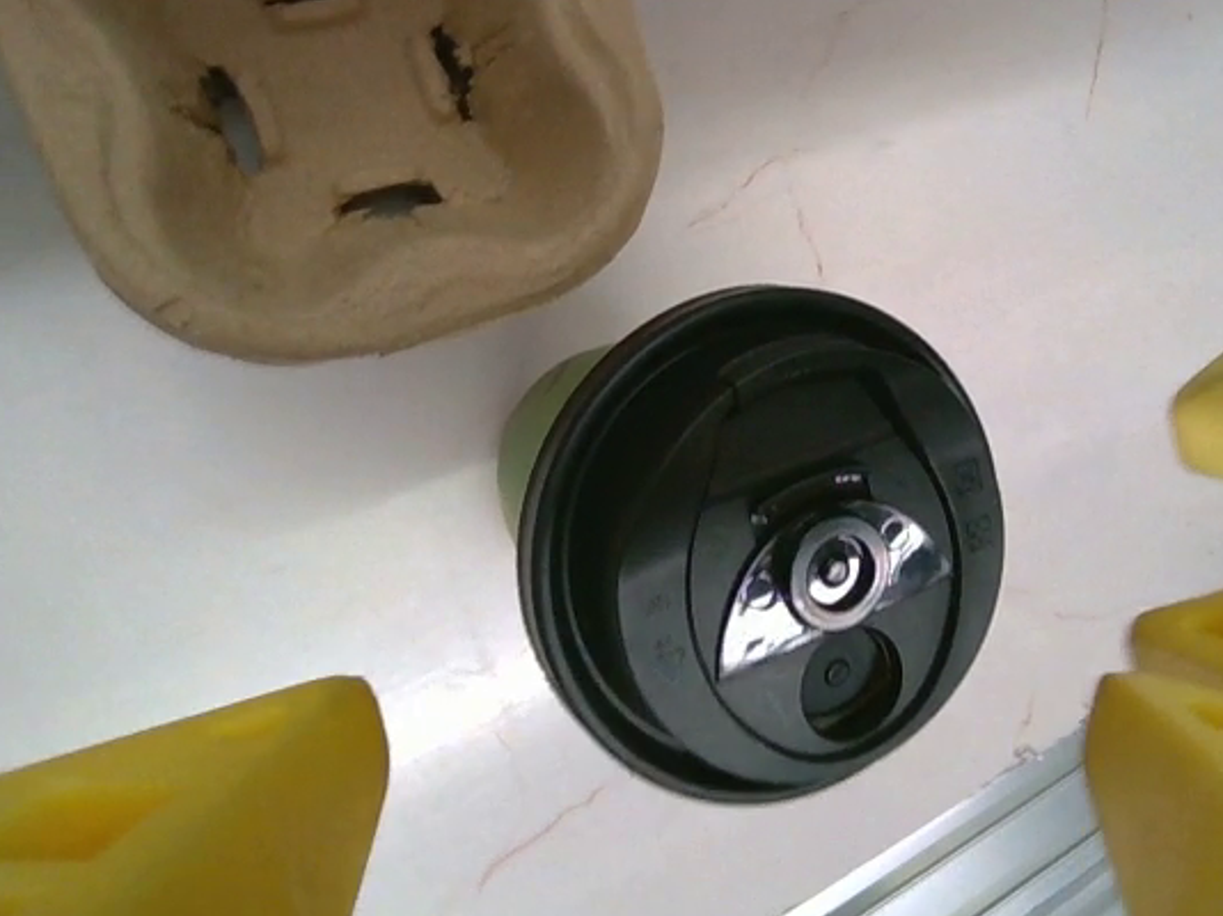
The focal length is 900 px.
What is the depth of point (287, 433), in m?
0.219
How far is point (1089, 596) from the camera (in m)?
0.332
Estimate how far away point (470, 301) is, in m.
0.171
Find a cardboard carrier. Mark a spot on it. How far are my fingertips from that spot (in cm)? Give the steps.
Where the fingertips would meet: at (735, 720), depth: about 9.4 cm
Cardboard carrier: at (305, 65), depth: about 19.2 cm
Forward = object depth - fingertip depth = 19.2 - 9.4 = 9.8 cm
Right of the fingertips: about -9.1 cm
Down from the fingertips: about -10.4 cm
Straight-line distance = sqrt(forward^2 + right^2 + down^2) = sqrt(9.8^2 + (-9.1)^2 + (-10.4)^2) = 16.9 cm
